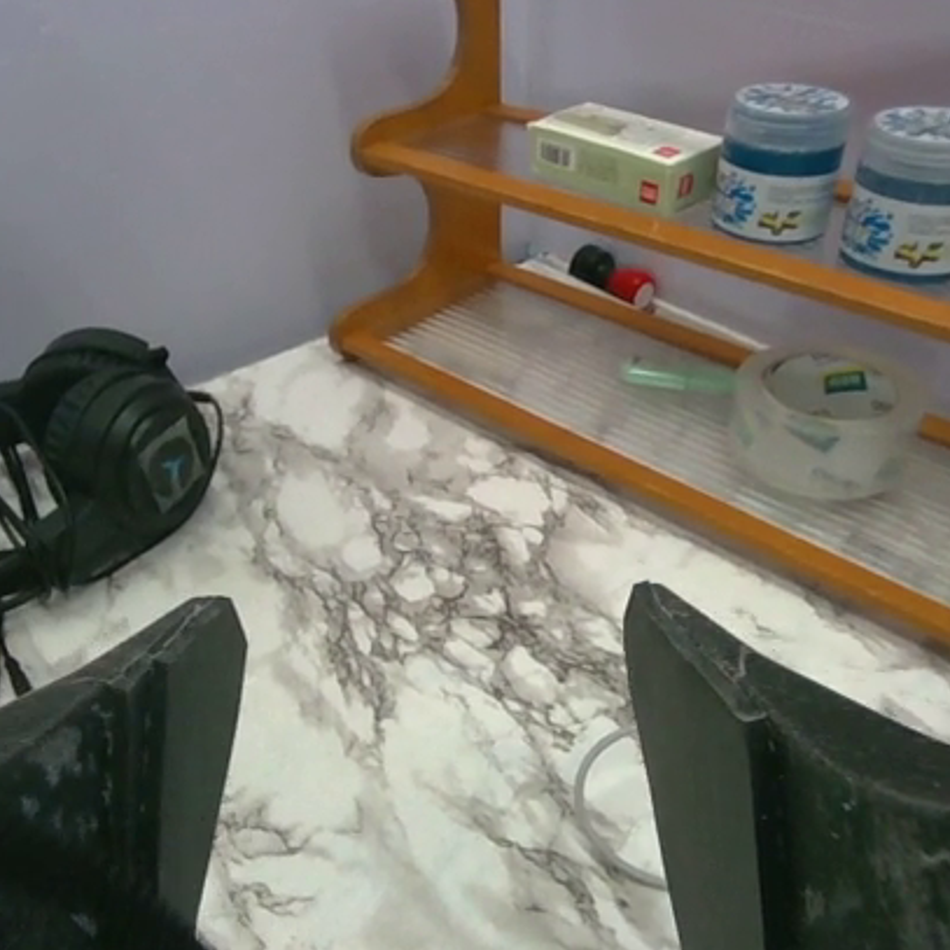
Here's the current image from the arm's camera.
Q1. Which direction, right or left, would a robot push the tape roll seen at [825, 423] to get it to the black headphones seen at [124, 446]?
A1. Left.

Q2. In the direction the gripper is pointing, would moving 400 mm take the fingertips beyond the black headphones? (Y/N)
A2. Y.

